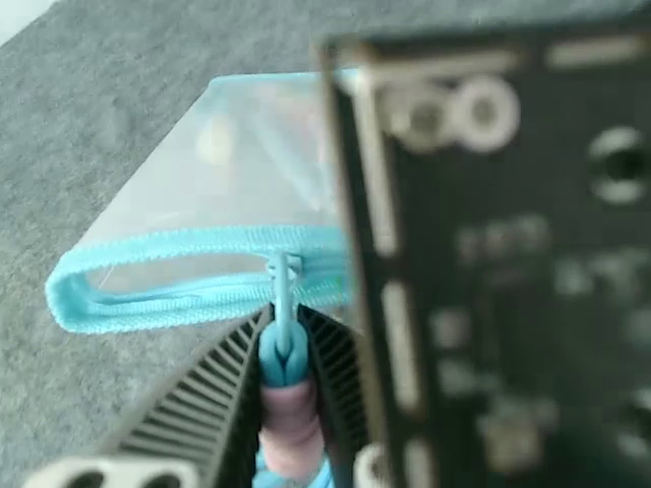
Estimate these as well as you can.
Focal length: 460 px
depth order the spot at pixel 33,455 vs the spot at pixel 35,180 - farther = the spot at pixel 35,180
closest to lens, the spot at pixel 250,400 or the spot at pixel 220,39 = the spot at pixel 250,400
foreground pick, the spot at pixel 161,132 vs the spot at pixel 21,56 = the spot at pixel 161,132
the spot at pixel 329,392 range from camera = 9 centimetres
